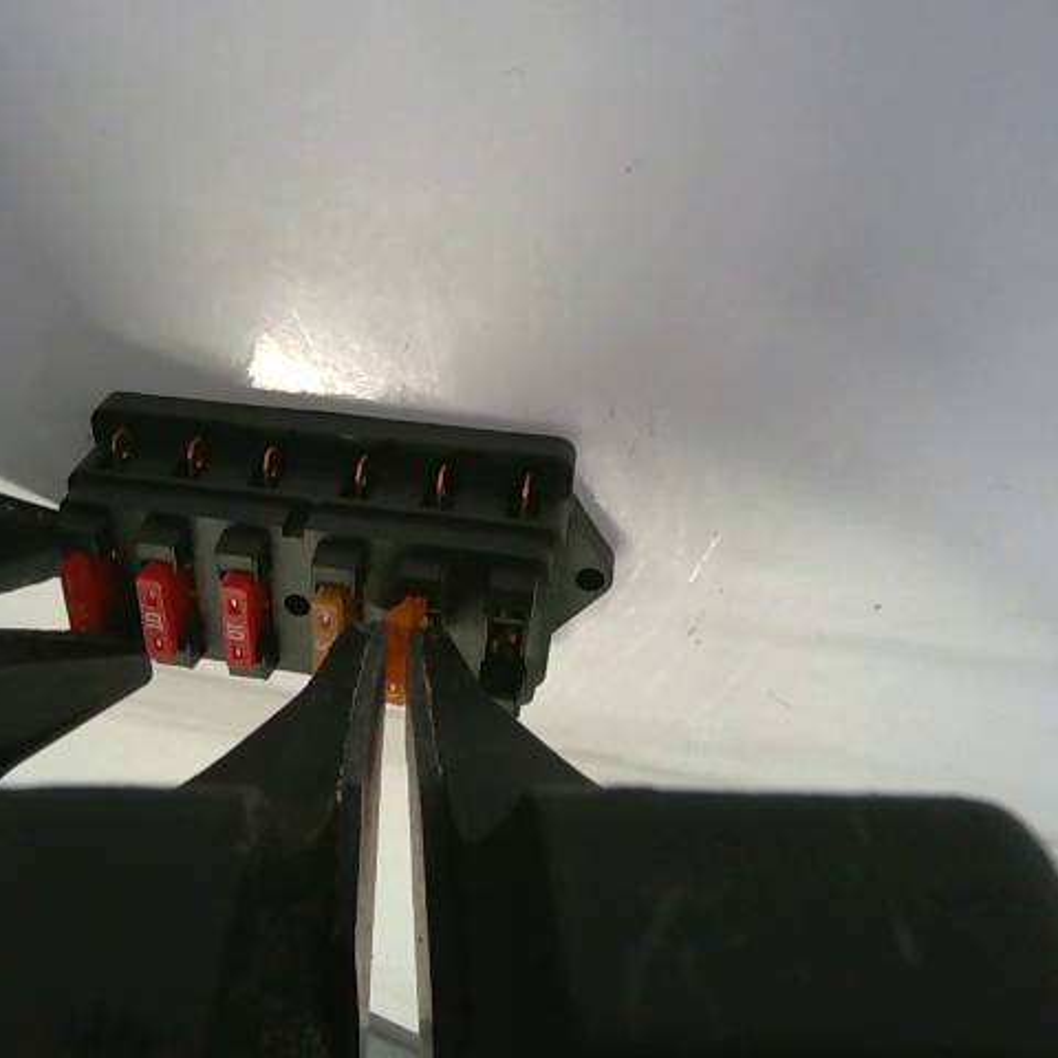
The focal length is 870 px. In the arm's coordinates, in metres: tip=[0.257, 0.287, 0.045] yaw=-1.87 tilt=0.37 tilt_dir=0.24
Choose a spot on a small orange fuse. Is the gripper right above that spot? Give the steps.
Small orange fuse: at (408, 616)
Going straight down, the gripper lands at: (390, 608)
Error right in the image ≈ 0.005 m
Error up in the image ≈ 0.007 m
Image right, in the arm's axes = (cos(yaw), sin(yaw)) = (cos(-1.87), sin(-1.87)) = (-0.295, -0.956)
Image up, in the arm's axes = (-sin(yaw), cos(yaw)) = (0.956, -0.295)
Move = error right * image right + error up * image up = 0.005 * (-0.295, -0.956) + 0.007 * (0.956, -0.295) = (0.005, -0.007) m
New position = tip + move = (0.257, 0.287) + (0.005, -0.007) = (0.262, 0.280) m
Length of the move = sqrt(0.005^2 + (-0.007)^2) = 0.009 m
Lined up (within 0.02 m)? 0.009 < 0.02, so yes
